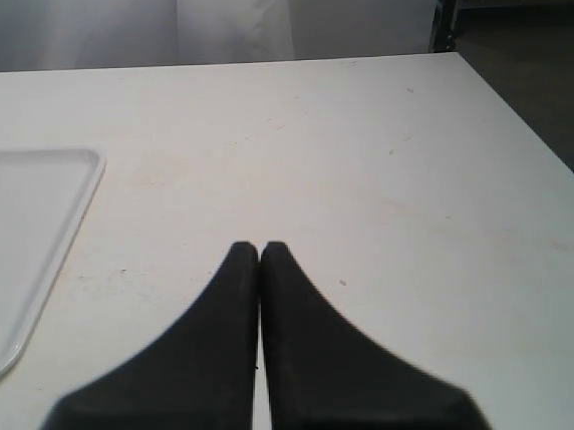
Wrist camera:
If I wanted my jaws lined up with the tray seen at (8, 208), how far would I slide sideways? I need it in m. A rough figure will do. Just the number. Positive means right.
-0.21
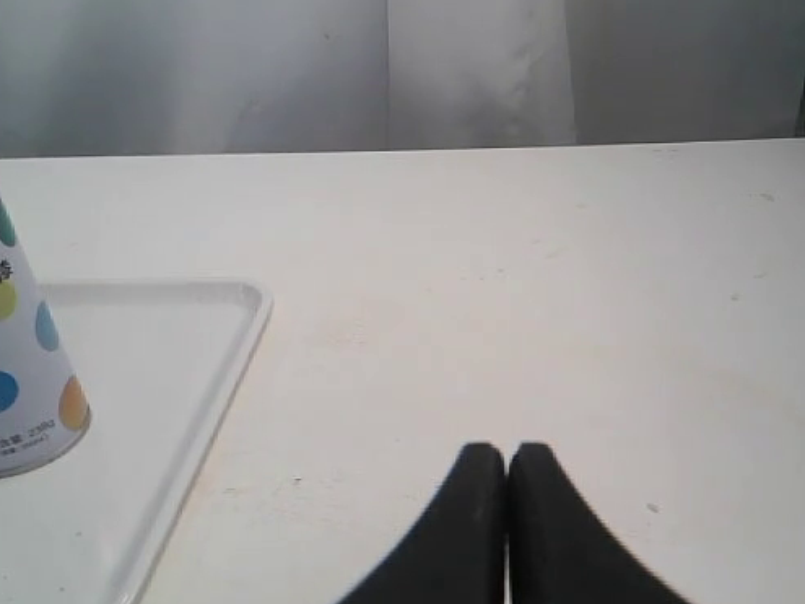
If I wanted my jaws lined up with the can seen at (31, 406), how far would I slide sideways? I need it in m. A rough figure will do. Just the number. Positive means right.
-0.21
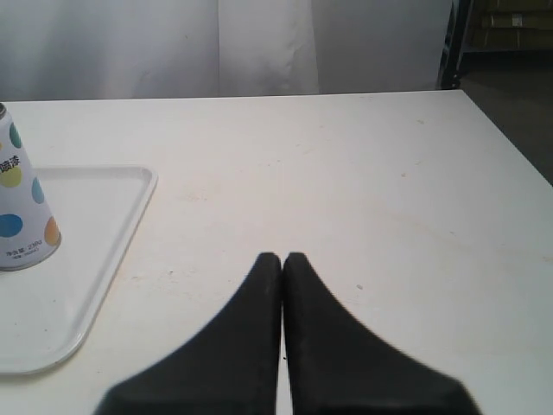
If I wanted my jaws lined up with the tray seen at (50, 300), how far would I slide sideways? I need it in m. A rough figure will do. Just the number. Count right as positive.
-0.18
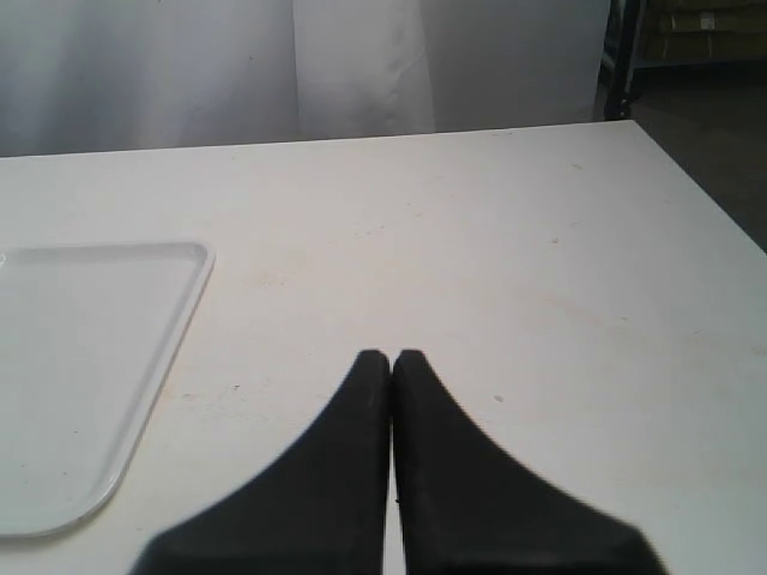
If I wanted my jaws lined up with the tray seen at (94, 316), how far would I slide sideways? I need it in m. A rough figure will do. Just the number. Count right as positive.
-0.21
